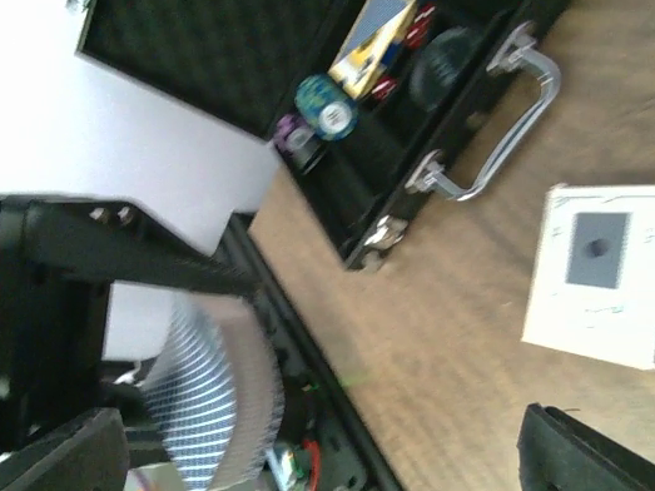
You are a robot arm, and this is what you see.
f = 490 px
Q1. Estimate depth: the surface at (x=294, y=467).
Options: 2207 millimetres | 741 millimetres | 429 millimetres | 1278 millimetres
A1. 429 millimetres

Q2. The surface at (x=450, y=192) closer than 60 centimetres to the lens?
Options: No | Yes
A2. Yes

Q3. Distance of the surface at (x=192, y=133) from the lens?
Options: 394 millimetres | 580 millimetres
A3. 580 millimetres

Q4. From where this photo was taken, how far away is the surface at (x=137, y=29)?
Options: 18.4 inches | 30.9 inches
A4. 18.4 inches

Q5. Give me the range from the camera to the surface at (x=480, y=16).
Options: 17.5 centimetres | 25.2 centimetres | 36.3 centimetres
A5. 36.3 centimetres

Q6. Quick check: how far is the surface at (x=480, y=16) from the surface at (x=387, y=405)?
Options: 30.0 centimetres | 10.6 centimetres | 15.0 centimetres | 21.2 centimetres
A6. 30.0 centimetres

